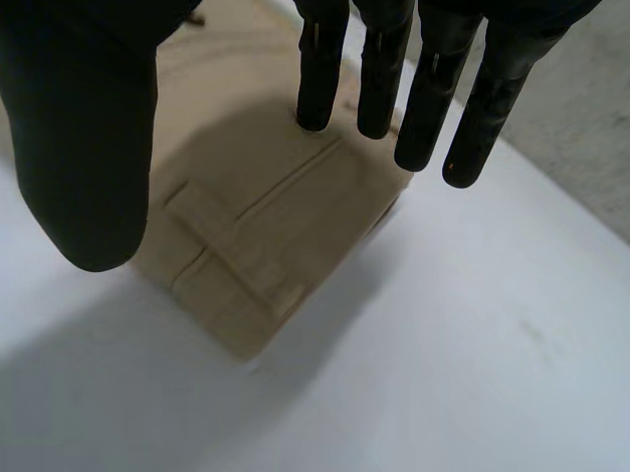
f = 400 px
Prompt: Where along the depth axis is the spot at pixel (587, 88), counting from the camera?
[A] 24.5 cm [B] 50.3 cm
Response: [B] 50.3 cm

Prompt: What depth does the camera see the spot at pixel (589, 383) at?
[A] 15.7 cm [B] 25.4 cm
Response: [B] 25.4 cm

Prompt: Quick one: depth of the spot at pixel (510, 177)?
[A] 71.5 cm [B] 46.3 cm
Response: [B] 46.3 cm

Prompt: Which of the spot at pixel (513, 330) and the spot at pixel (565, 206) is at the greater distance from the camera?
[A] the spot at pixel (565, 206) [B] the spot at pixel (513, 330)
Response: [A] the spot at pixel (565, 206)

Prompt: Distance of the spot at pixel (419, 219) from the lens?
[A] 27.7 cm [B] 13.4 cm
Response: [A] 27.7 cm

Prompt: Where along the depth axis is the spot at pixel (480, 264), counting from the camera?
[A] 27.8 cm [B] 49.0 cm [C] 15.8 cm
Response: [A] 27.8 cm

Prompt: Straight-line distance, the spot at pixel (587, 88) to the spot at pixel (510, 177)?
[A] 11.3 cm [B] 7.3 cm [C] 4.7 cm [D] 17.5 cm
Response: [D] 17.5 cm

